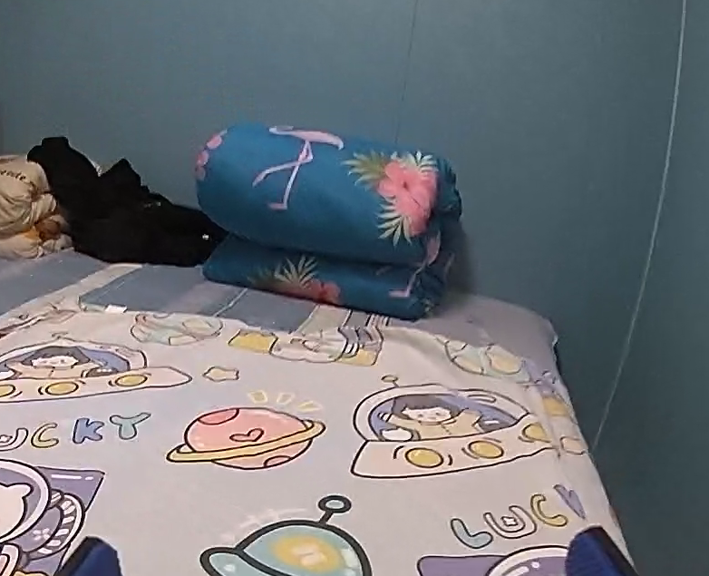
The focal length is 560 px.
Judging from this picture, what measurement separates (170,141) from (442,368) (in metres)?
1.43

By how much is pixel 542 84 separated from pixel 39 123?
189.8cm

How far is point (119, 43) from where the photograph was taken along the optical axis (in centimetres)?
185.0

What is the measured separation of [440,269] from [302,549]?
1.21 metres

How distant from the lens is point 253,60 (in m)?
1.77

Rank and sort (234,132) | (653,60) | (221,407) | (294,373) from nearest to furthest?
(221,407), (294,373), (234,132), (653,60)

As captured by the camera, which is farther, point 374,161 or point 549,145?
point 549,145

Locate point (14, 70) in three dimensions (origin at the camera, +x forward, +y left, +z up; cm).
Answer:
(195.7, 143.6, 101.0)

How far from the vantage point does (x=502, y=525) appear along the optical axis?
511 mm

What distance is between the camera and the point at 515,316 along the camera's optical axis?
157.5 centimetres

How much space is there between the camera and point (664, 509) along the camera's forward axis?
111.6 centimetres

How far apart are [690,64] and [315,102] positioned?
3.973 feet

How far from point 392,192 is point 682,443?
907 mm

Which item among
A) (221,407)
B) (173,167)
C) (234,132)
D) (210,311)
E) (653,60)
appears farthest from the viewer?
(173,167)

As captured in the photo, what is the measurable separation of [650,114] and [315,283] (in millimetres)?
1197

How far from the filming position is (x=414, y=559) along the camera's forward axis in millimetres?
459

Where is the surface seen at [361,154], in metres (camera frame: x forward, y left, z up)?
(1.332, -0.017, 0.326)

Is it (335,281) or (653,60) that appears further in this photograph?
(653,60)

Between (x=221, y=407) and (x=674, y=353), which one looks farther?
(x=674, y=353)

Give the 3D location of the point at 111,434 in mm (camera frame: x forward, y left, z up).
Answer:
(608, 294, -168)

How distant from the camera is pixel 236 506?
51.0cm

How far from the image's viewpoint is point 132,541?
17.09 inches

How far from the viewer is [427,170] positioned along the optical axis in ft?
4.30
